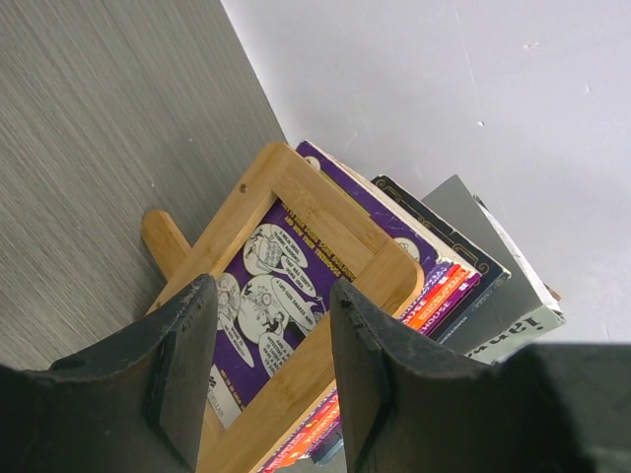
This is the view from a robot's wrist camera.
What depth does the camera see the spot at [333, 214] at? Roughly 25.8 cm.
What depth does the camera see the spot at [626, 257] at? Roughly 54.7 cm.
What depth does the camera see the spot at [371, 421] at? Roughly 8.1 cm.
What depth does the camera see the spot at [27, 62] at? Roughly 29.2 cm.
What depth does the camera see the spot at [429, 256] at? Roughly 23.3 cm.
What depth does the camera see the spot at [206, 427] at? Roughly 27.6 cm.
How far off is the spot at [617, 140] from whoever took this picture? 47.2 cm.
Could you work out the distance between the spot at [371, 421] and the spot at [617, 140]? Roughly 51.4 cm in a straight line.
